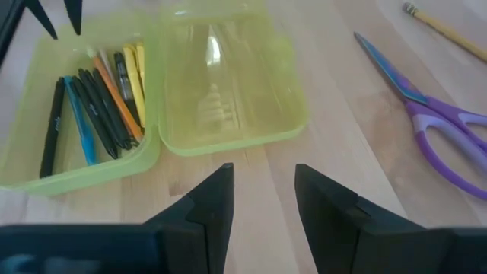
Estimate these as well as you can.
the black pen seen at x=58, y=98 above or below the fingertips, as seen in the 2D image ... Above.
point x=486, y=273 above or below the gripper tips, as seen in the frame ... Below.
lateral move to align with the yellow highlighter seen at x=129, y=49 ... Left: 155 mm.
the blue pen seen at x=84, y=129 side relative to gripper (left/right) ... Left.
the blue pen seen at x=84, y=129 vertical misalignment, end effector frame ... Down: 28 mm.
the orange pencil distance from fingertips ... 202 mm.
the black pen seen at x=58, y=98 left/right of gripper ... Left.
